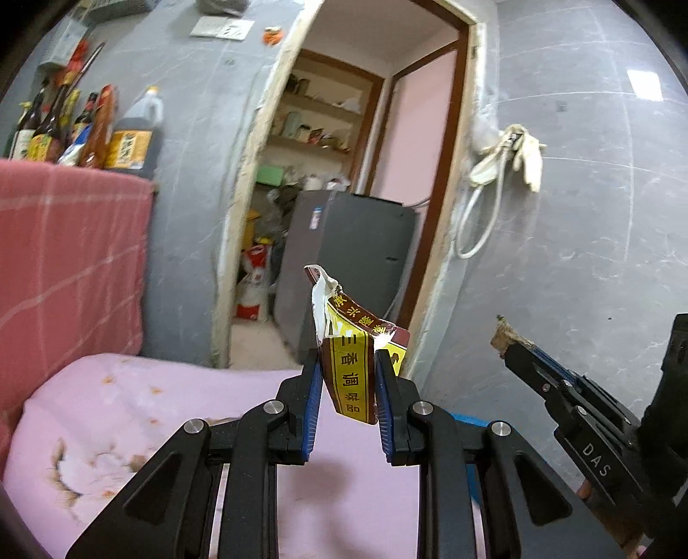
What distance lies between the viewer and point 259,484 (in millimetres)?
46

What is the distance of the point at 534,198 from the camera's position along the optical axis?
2.237 feet

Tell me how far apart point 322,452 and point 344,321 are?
0.17 m

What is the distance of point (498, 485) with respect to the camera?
0.150 feet

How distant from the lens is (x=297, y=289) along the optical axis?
4.253ft

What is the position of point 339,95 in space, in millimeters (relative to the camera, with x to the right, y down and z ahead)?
(-52, -1616, 1752)

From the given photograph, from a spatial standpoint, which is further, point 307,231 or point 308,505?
point 307,231

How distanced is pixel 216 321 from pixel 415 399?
72.1 centimetres

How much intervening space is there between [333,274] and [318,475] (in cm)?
101.7

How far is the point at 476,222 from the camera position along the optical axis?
90.3 cm

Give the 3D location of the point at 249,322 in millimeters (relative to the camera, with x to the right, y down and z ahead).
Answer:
(-605, 199, 1571)

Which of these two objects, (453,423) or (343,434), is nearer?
(453,423)

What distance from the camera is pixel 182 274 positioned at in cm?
60.3

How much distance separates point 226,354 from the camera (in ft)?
2.48

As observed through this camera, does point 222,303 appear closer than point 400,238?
Yes

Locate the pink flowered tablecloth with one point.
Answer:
(129,413)

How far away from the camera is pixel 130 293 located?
435mm

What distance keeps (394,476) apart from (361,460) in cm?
3.7
